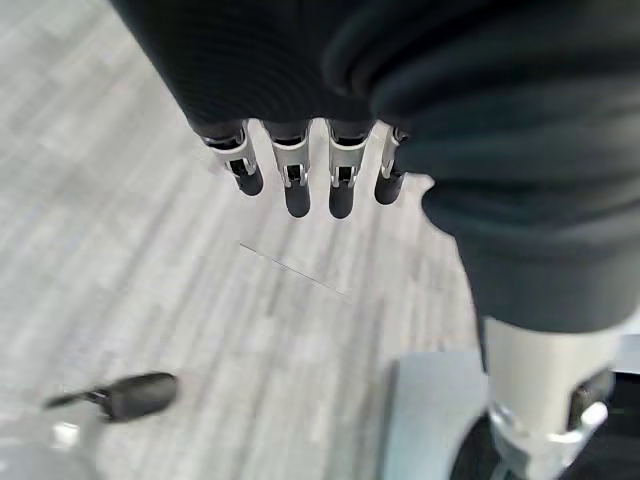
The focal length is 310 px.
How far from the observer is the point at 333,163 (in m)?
0.146

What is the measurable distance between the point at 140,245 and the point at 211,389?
0.903 feet

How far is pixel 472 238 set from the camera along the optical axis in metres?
0.062

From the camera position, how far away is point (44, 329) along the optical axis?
43.7 cm

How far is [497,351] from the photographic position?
0.075 m

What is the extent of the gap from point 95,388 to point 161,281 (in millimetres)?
178

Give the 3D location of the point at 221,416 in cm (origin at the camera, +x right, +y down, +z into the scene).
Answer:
(-18.3, 27.8, 55.0)

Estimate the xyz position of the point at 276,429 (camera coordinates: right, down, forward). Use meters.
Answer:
(-0.095, 0.329, 0.600)

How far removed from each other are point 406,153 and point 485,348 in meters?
0.052

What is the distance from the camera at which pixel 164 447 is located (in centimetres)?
49.2

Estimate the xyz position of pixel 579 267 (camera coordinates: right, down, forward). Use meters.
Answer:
(0.043, 0.002, 0.054)

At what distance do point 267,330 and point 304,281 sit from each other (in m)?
0.138

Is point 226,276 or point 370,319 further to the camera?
point 370,319

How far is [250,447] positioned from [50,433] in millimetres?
297

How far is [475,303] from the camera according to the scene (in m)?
0.075

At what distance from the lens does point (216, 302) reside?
0.582 metres

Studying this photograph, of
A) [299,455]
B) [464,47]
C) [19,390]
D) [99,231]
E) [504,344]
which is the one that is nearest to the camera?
[464,47]

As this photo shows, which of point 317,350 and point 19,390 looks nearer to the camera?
point 19,390

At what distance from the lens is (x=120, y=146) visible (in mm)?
542

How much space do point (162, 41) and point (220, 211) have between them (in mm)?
594

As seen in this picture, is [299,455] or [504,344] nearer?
[504,344]

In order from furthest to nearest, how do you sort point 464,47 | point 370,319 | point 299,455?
1. point 370,319
2. point 299,455
3. point 464,47

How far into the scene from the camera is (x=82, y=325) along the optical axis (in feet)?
1.521
